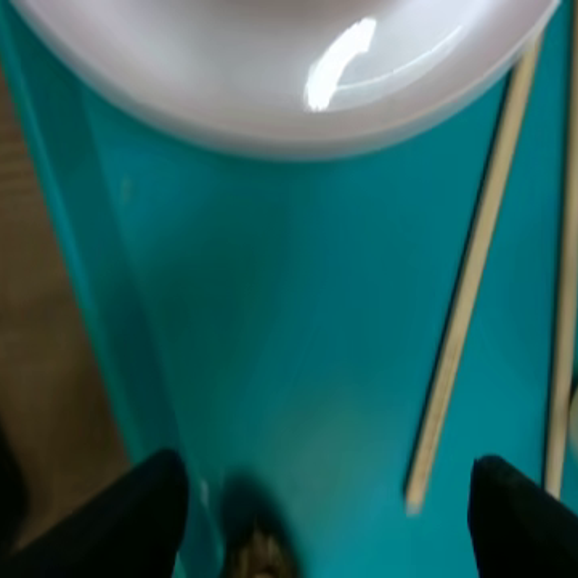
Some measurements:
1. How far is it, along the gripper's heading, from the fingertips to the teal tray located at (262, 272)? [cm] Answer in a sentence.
The gripper's remaining advance to be level with the teal tray located at (262, 272) is 10.2 cm.
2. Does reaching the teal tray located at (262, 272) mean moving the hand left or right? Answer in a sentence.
The teal tray located at (262, 272) lies to the gripper's left.
